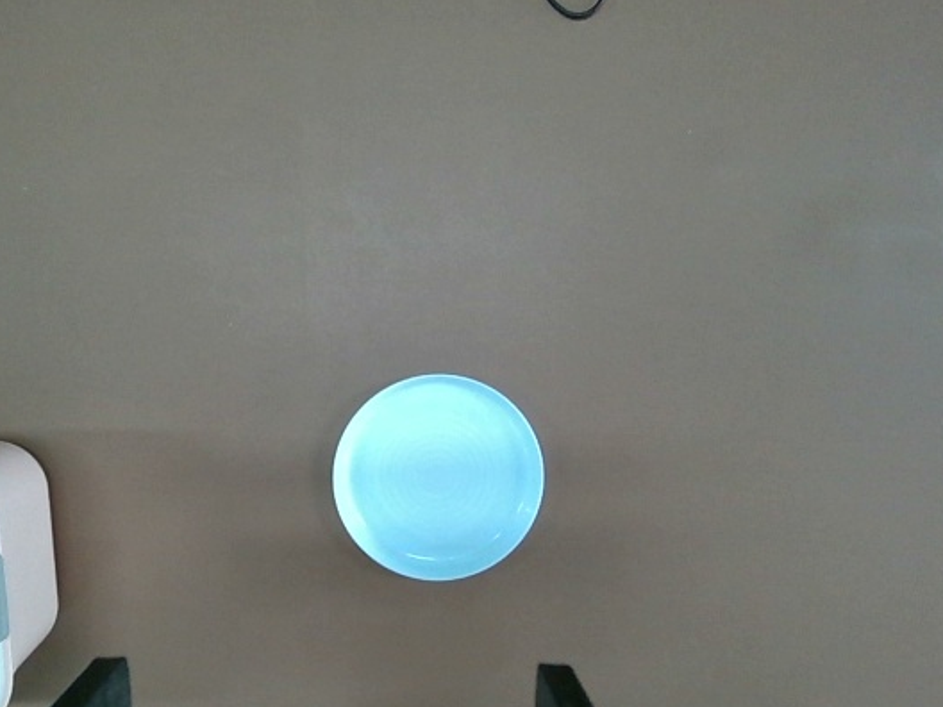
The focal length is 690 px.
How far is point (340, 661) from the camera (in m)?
0.65
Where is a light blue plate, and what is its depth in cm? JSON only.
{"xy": [438, 465], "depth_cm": 61.4}
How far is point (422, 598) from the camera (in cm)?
63.8
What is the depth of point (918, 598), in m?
0.63
